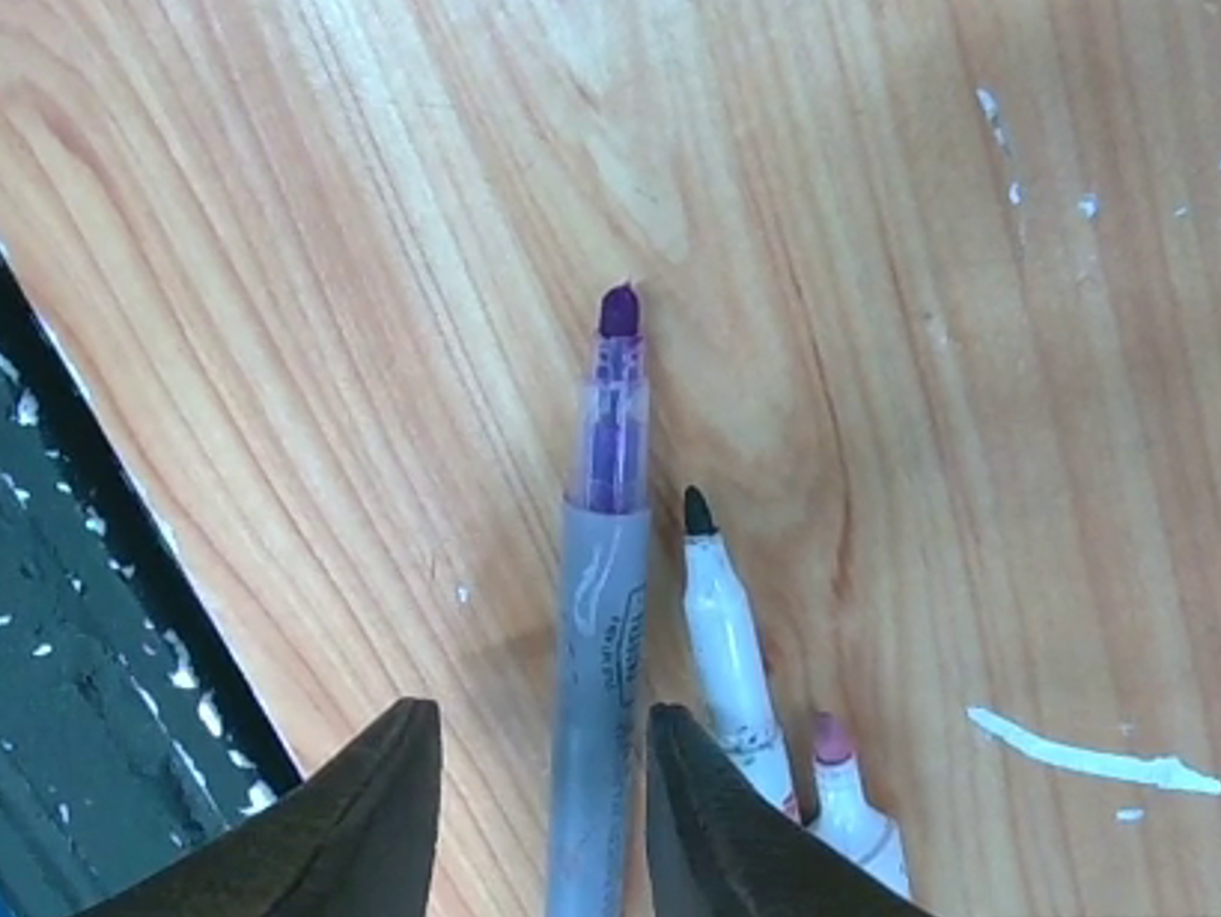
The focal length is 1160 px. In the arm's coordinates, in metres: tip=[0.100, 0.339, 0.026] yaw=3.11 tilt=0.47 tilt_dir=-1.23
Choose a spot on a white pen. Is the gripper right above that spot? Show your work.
White pen: pixel (728, 653)
Going straight down, the gripper lands at: (552, 707)
Error right in the image ≈ 0.024 m
Error up in the image ≈ 0.012 m
Image right, in the arm's axes = (cos(yaw), sin(yaw)) = (cos(3.11), sin(3.11)) = (-1.000, 0.032)
Image up, in the arm's axes = (-sin(yaw), cos(yaw)) = (-0.032, -1.000)
Move = error right × image right + error up × image up = 0.024 × (-1.000, 0.032) + 0.012 × (-0.032, -1.000) = (-0.024, -0.011) m
New position = tip + move = (0.100, 0.339) + (-0.024, -0.011) = (0.076, 0.328) m
Length of the move = √((-0.024)² + (-0.011)²) = 0.026 m
Lined up (within 0.02 m)? 0.026 ≥ 0.02, so no
